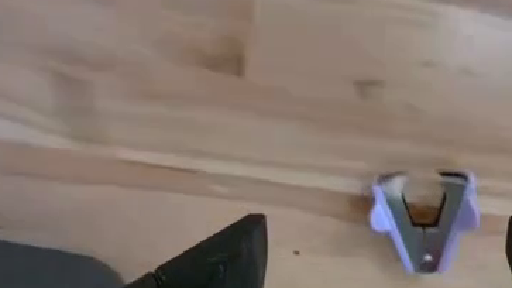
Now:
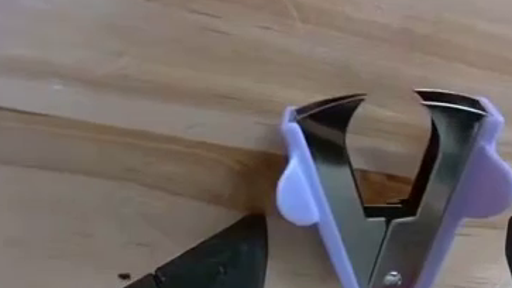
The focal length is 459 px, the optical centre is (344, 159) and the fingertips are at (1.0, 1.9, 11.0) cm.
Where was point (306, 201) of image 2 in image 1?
[383, 220]
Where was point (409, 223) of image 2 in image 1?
[434, 233]
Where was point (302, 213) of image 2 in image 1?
[381, 226]
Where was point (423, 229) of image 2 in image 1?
[441, 235]
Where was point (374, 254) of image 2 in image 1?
[418, 246]
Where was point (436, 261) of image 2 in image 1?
[450, 251]
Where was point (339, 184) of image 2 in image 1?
[399, 212]
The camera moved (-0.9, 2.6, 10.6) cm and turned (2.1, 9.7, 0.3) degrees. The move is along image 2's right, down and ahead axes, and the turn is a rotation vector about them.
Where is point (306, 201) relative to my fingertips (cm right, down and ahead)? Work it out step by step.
Same point in image 1: (383, 220)
Lens distortion: small
Corrected for the turn = (383, 220) rotated by (-2.1, -9.7, -0.3) degrees = (305, 237)
Disparity in y = 237 - 201 = 36 px
Pixels from centre = 237 - 159 = 78 px
Depth = (focal length * move down - pixels from centre * move ahead) / disparity = (459 * 2.6 - 78 * 10.6) / 36 = (1193.4 - 826.8) / 36 = 366.6 / 36 = 10.2 cm
Right of the camera = (x - centre x) * depth / focal length = (306 - 344) * 10.2 / 459 = -0.8 cm
Down from the camera = (y - centre y) * depth / focal length = (201 - 159) * 10.2 / 459 = 0.9 cm
Offset = (right, down, depth) - fingertips = (-0.8, 0.9, 10.2) - (1.0, 1.9, 11.0) = (-1.8, -1.0, -0.8) cm
Between the fingers? maybe
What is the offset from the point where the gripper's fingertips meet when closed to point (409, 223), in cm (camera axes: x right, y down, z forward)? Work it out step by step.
Same point in image 1: (434, 233)
Lens distortion: small
Corrected for the turn = (434, 233) rotated by (-2.1, -9.7, -0.3) degrees = (356, 249)
Disparity in x = 356 - 409 = -53 px
Pixels from centre = 356 - 344 = 12 px
Depth = (focal length * move right - pixels from centre * move ahead) / disparity = (459 * (-0.9) - 12 * 10.6) / (-53) = (-413.1 - 127.2) / (-53) = -540.3 / (-53) = 10.2 cm
Right of the camera = (x - centre x) * depth / focal length = (409 - 344) * 10.2 / 459 = 1.4 cm
Down from the camera = (y - centre y) * depth / focal length = (223 - 159) * 10.2 / 459 = 1.4 cm
Offset = (right, down, depth) - fingertips = (1.4, 1.4, 10.2) - (1.0, 1.9, 11.0) = (0.4, -0.5, -0.8) cm
Between the fingers? yes
